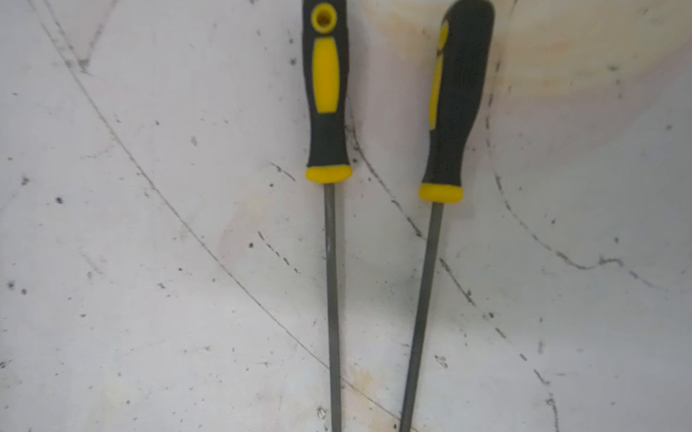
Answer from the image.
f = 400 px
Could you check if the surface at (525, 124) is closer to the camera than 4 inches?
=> No
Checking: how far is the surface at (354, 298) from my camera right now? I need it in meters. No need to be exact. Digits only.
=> 0.16
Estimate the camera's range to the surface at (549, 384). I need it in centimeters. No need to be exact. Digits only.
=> 16
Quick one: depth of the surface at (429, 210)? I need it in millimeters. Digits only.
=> 160
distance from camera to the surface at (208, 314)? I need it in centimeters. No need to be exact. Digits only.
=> 16
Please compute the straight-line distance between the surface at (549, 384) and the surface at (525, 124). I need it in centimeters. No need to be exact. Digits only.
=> 9
